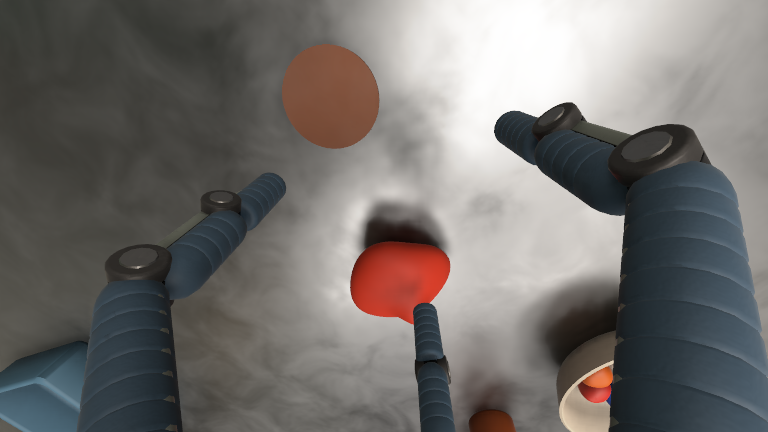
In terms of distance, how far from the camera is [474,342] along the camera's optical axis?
0.318 meters

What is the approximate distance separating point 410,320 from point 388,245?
0.197 feet

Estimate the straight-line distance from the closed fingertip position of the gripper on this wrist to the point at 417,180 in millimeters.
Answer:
76

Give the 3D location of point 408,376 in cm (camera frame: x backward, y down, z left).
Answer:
(-35.1, 19.1, -2.9)

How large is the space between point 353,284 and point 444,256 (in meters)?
0.076

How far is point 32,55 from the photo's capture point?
20.5 cm

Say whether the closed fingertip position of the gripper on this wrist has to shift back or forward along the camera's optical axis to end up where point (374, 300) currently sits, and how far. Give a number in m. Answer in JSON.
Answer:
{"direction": "forward", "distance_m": 0.061}

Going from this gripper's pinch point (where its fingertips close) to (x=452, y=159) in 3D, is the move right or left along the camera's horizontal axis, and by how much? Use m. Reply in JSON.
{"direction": "right", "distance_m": 0.043}

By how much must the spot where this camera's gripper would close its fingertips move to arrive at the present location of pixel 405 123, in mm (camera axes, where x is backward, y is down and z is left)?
(-48, -69, -7)

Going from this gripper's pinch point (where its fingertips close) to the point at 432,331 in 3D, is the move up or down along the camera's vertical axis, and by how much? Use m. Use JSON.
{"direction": "down", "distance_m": 0.067}

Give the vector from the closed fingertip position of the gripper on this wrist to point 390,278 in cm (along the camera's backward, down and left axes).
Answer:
(-4.8, 4.4, 0.4)

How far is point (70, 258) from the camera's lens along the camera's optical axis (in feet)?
0.951

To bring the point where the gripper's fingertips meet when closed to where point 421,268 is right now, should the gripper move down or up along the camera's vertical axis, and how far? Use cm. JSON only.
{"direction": "down", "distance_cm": 3.8}

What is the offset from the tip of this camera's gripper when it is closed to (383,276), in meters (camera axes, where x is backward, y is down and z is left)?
(-0.049, 0.043, 0.009)

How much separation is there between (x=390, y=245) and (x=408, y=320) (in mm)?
60

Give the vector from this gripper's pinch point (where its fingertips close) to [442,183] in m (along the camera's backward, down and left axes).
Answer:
(-0.068, -0.027, -0.038)

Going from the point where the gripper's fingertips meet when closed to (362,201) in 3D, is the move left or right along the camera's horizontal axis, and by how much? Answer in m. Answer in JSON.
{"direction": "left", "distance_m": 0.027}

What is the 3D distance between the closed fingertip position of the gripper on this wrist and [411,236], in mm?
95

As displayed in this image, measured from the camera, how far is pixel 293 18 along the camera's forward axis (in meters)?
0.188

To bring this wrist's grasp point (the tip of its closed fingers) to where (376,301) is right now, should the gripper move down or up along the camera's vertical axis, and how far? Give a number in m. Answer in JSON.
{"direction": "down", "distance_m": 0.065}
